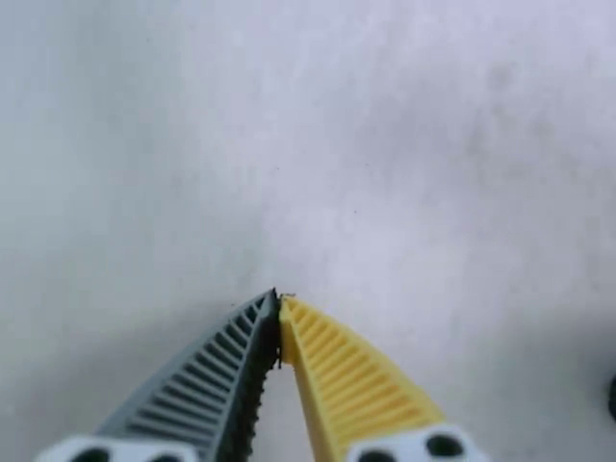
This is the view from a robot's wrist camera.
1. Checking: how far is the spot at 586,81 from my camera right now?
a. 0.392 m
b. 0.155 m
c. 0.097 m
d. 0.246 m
b
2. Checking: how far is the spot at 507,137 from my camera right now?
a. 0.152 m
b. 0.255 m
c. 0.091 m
a
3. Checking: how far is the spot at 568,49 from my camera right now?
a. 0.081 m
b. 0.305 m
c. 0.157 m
c
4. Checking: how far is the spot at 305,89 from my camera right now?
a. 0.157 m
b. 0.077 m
a
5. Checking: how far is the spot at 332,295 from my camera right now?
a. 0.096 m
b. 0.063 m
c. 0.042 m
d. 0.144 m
d
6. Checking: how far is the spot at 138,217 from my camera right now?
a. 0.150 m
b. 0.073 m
a
